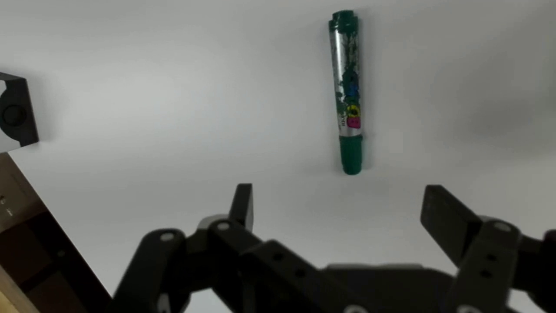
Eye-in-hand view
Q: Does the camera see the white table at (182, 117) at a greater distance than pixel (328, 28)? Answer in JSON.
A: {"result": true}
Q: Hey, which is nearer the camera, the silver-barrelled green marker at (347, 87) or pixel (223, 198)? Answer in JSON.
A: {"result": "silver-barrelled green marker at (347, 87)"}
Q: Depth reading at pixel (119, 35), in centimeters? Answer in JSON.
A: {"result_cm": 30.0}
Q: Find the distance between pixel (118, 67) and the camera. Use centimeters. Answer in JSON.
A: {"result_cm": 31.3}
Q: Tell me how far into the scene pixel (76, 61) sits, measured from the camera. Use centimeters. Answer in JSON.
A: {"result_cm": 33.0}
